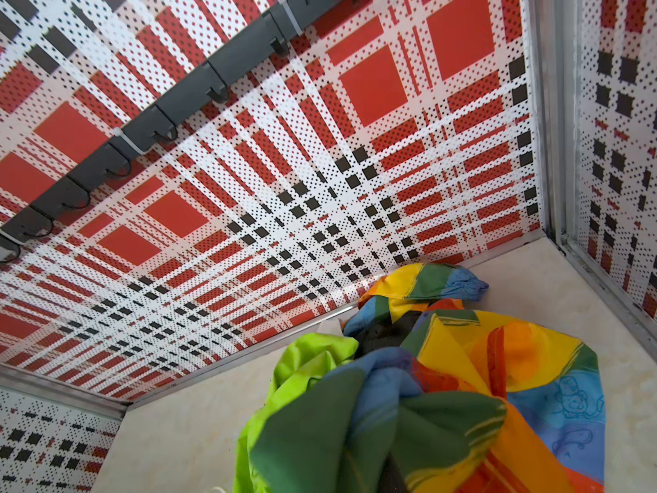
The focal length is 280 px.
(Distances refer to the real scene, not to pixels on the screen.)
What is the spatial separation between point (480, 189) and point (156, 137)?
466 mm

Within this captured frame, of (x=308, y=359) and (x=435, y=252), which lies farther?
(x=435, y=252)

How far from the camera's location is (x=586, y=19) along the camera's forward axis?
0.852 feet

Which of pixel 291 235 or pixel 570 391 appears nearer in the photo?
pixel 570 391

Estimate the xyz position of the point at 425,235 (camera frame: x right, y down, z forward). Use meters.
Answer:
(0.190, -0.020, 0.520)

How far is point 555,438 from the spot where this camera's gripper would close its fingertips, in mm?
338

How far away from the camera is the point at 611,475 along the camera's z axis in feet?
0.859

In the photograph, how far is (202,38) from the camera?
0.317 m

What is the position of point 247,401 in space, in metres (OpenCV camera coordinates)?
(-0.168, 0.307, 0.612)

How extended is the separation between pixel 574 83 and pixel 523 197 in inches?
7.26

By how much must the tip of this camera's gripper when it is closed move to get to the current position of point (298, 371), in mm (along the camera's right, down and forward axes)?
(-45, 104, 274)

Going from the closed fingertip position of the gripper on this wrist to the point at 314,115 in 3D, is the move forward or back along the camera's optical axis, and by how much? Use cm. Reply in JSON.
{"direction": "forward", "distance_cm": 28.1}

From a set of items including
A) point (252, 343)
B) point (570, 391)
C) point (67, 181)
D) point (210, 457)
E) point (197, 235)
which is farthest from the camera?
point (252, 343)

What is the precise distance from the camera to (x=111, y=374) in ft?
2.625

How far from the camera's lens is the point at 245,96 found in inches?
14.16

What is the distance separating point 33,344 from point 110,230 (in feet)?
1.386

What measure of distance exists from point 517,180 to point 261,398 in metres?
0.624

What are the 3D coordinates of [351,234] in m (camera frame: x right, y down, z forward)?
(0.047, -0.022, 0.525)

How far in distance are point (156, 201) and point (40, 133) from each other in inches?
5.47

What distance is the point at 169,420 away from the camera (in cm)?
71.7

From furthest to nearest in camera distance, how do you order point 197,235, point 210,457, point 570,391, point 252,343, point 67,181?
point 252,343 → point 210,457 → point 197,235 → point 67,181 → point 570,391

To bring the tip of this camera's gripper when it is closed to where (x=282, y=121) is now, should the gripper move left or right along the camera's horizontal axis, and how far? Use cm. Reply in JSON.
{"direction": "left", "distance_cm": 6.9}

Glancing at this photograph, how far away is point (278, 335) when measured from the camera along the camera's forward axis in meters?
0.702

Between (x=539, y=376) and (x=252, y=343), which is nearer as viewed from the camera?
(x=539, y=376)

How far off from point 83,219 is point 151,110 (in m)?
0.259

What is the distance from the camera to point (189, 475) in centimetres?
57.9

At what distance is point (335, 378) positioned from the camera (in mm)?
87
